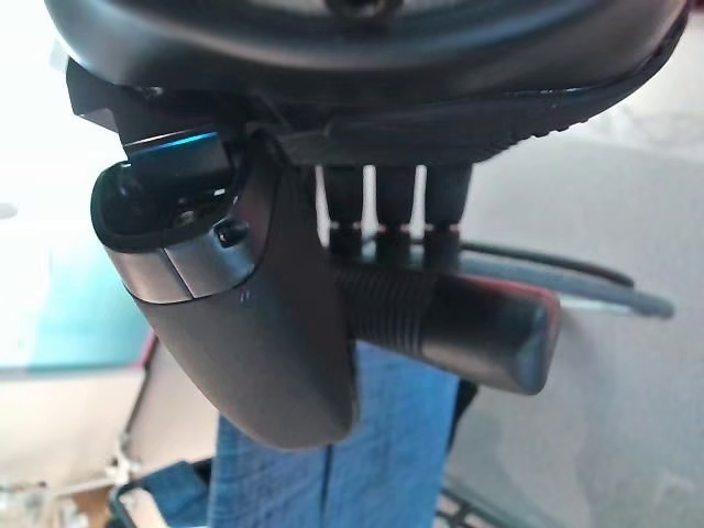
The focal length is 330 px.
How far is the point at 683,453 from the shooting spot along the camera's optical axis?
594 millimetres

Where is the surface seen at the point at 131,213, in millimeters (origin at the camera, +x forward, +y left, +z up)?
(57, 37, 10)

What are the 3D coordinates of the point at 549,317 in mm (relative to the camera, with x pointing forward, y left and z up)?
(102, -61, -13)

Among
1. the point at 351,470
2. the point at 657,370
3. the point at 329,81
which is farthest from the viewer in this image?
the point at 657,370

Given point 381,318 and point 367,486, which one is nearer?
point 381,318

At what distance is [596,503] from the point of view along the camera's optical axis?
672 mm

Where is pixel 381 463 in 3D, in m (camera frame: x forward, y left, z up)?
(0.264, -0.025, -0.151)

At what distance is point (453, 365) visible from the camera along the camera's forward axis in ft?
0.347

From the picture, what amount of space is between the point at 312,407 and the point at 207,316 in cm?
3.8

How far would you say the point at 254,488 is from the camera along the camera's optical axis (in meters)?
0.170

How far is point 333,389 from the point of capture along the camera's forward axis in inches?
3.36

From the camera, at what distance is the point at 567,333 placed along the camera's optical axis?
0.752 meters

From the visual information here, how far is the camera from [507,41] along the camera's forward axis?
0.044 metres

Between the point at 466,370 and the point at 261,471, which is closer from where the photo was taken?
the point at 466,370

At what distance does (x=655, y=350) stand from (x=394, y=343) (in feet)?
2.625

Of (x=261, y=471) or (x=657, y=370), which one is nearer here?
(x=261, y=471)

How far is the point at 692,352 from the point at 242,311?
0.868 metres

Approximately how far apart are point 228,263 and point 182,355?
2.7 centimetres

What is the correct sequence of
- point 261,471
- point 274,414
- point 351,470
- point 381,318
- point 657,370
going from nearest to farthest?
point 274,414, point 381,318, point 261,471, point 351,470, point 657,370

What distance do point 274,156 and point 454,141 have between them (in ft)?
0.121

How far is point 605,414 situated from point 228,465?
0.815 metres

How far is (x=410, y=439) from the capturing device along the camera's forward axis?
0.298 metres

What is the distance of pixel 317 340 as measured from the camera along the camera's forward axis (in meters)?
0.075
